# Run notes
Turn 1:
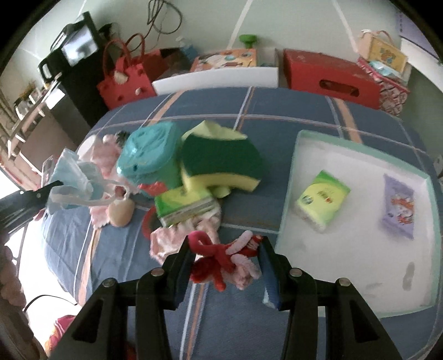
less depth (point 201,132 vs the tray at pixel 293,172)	The tray at pixel 293,172.
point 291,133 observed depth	26.1 cm.
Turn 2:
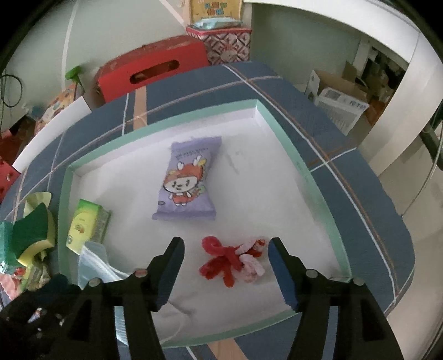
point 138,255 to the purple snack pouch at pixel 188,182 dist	9.2 cm.
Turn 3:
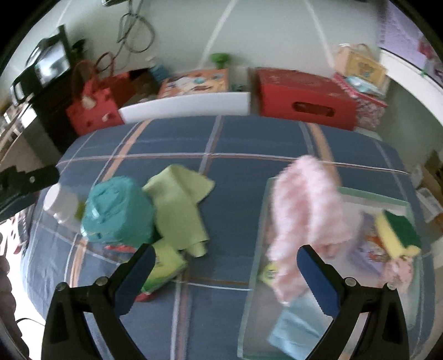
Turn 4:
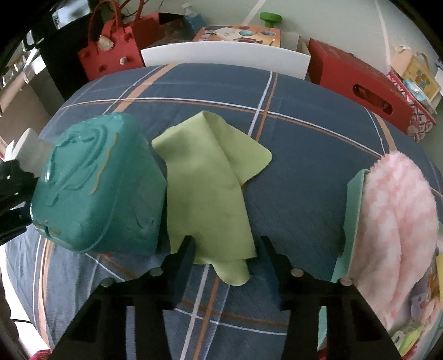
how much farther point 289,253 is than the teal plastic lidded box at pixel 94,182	6.1 cm.
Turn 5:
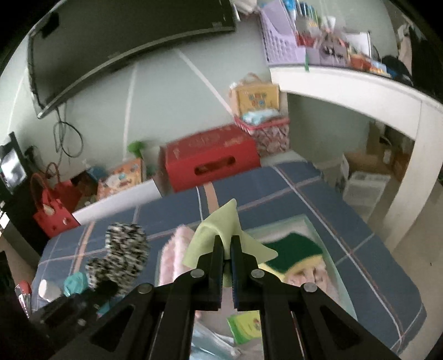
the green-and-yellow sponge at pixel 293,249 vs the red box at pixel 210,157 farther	The red box.
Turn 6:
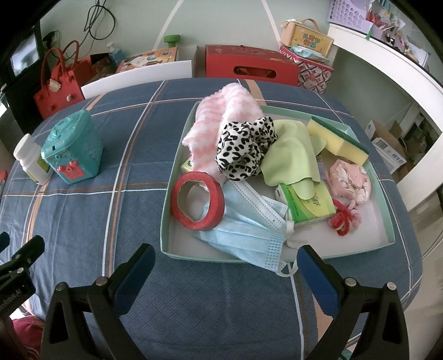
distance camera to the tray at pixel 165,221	15.1 cm.
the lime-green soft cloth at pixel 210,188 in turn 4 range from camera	13.0 cm.
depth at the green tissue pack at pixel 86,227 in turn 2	13.8 cm.
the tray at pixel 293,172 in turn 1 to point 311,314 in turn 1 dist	17.0 cm.
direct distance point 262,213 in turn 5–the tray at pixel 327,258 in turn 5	17.6 cm.
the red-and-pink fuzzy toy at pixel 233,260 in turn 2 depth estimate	12.8 cm.
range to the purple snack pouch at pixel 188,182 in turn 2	14.7 cm.
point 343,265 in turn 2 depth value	11.9 cm.
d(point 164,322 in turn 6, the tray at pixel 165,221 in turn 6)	10.1 cm.
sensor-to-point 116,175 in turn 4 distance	6.5 cm.
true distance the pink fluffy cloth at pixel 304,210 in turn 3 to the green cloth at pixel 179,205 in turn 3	16.4 cm.
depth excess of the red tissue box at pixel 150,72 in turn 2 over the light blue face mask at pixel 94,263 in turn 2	24.0 cm.
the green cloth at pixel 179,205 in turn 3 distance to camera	23.7 cm.
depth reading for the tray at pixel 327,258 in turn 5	22.8 cm.
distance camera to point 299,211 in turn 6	15.9 cm.
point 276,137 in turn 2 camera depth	18.8 cm.
